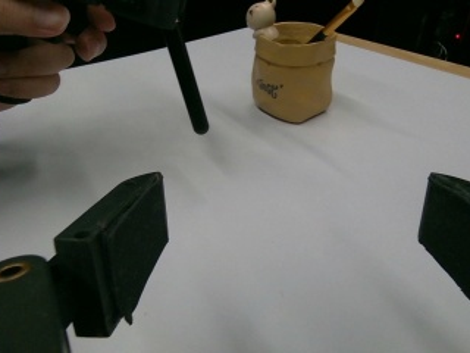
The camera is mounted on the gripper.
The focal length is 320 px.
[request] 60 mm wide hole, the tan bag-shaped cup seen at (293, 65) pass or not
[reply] no
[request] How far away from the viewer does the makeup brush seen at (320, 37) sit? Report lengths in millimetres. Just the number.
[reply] 271
